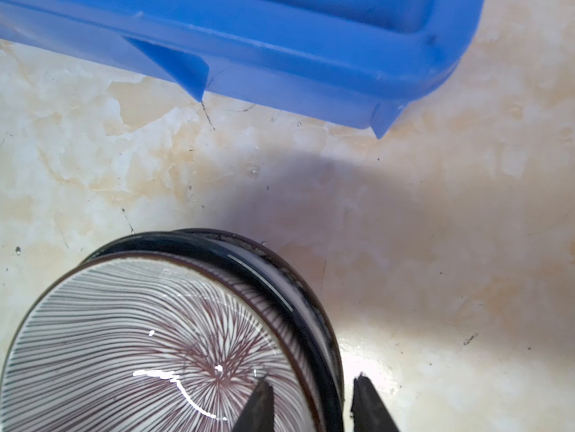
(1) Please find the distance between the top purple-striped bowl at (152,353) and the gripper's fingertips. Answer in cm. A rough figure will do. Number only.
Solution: 8
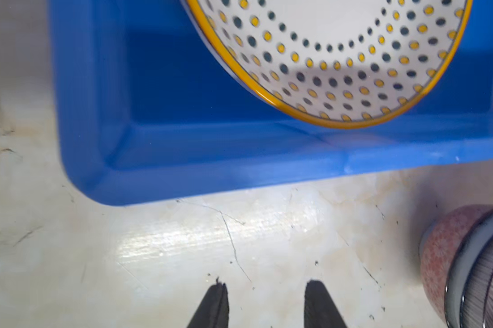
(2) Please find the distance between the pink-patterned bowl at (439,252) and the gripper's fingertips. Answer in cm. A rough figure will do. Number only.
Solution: 22
